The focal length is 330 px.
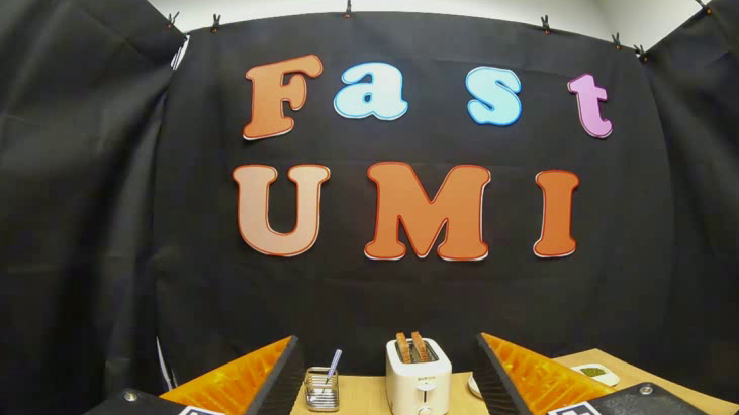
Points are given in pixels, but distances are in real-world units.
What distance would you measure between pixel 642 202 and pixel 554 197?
1.425ft

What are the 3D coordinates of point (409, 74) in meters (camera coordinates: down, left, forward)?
(-0.513, -0.131, 1.024)

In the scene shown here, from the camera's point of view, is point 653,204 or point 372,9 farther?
point 372,9

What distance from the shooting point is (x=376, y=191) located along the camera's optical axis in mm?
940

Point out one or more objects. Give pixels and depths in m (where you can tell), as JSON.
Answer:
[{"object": "small white dish", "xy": [595, 374]}, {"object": "white toaster", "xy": [418, 377], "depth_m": 0.567}, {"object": "wire holder", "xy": [321, 388]}]

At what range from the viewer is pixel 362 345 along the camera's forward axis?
0.881m

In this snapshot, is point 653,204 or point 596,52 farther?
point 596,52

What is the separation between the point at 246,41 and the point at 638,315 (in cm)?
192.1

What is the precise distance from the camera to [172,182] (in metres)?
0.949

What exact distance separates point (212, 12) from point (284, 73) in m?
0.742

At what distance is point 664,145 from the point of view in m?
0.967

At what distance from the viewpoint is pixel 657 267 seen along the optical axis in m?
0.885

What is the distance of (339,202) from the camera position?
3.081ft

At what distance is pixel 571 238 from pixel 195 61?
1.544 metres

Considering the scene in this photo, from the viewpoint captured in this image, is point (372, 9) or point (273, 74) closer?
point (273, 74)

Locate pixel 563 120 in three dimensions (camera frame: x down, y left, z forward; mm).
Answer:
(-352, -680, 988)

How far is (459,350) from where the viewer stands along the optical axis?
0.868m

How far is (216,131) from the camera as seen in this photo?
3.286 feet
